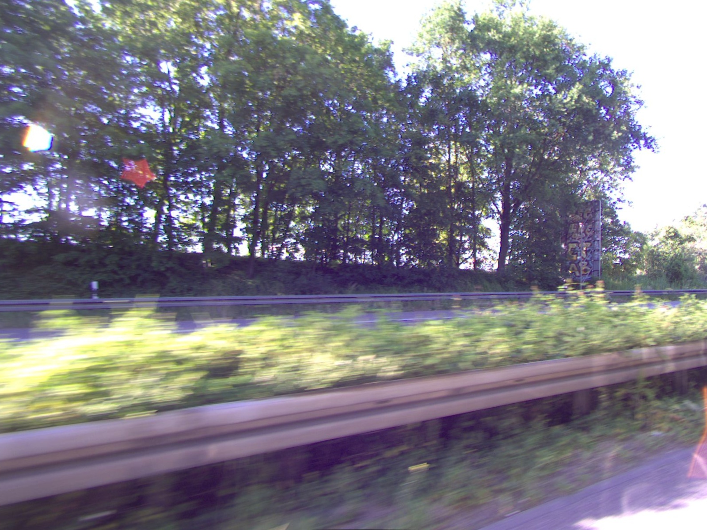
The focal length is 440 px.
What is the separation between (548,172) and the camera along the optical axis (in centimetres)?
2384

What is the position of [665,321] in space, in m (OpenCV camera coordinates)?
(3.74, 0.65, 5.11)

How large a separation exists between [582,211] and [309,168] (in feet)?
71.9

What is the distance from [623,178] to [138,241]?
37754 millimetres

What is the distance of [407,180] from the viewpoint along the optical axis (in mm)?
20574

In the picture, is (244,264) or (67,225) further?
(244,264)

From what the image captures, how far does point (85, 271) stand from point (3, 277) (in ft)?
8.62

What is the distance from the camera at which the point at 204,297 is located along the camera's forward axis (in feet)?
51.6

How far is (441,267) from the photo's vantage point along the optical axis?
82.2 feet

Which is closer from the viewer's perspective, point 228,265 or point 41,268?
point 41,268

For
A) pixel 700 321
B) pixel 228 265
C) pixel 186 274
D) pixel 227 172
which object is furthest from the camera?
pixel 228 265

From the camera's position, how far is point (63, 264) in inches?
664

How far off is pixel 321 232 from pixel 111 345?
39.6 ft

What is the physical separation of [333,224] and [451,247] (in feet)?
26.1

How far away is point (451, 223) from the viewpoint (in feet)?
78.5

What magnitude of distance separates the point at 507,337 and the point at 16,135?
1488cm

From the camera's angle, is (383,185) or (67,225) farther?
(383,185)

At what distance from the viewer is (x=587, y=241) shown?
29.7 meters

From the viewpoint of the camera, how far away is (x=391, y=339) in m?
3.58

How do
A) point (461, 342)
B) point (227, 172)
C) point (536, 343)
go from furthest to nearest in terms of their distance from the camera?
point (227, 172) > point (536, 343) > point (461, 342)

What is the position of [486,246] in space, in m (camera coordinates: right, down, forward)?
(10.99, -1.45, 35.59)

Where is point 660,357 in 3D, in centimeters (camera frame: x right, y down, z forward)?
(331, 95, 459)

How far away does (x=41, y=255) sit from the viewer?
17422 millimetres
